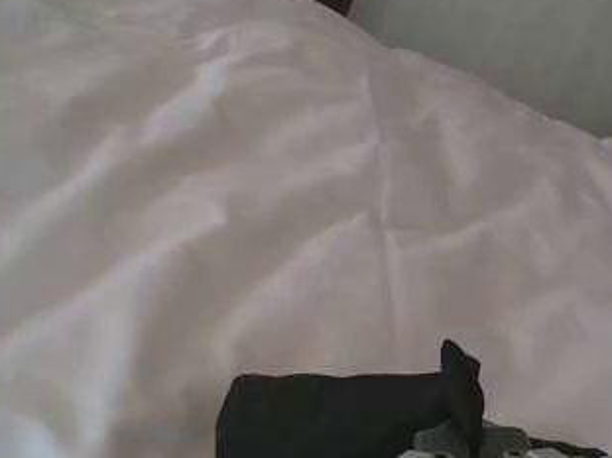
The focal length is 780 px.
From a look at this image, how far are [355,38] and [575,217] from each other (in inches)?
21.83

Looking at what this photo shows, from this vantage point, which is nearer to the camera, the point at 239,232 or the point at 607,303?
the point at 239,232

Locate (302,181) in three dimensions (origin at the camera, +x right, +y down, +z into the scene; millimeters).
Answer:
(-1, -35, 594)

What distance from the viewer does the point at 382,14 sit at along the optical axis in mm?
3341

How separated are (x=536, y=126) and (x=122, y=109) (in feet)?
2.761

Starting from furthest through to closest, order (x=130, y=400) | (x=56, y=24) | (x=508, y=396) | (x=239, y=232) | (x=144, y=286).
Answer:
(x=56, y=24)
(x=239, y=232)
(x=508, y=396)
(x=144, y=286)
(x=130, y=400)

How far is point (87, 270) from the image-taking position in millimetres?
406

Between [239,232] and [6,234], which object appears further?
[239,232]

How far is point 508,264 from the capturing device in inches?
24.51

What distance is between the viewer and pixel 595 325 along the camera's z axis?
567 mm

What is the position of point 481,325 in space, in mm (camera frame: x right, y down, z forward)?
(115, 64, 501)

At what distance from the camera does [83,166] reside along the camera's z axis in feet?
1.640

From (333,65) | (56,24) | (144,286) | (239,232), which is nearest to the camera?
(144,286)

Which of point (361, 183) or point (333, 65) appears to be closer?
point (361, 183)

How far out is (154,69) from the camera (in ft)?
2.356

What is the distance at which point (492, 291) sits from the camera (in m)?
0.557

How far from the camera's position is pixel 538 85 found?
3.443 m

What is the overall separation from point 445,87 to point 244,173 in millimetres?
691

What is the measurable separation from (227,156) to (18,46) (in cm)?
18.1

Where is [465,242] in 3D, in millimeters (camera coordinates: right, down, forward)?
(131, 11, 627)

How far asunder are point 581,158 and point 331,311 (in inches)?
34.89

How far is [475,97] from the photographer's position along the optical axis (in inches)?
47.52

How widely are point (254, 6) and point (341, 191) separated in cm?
58.8
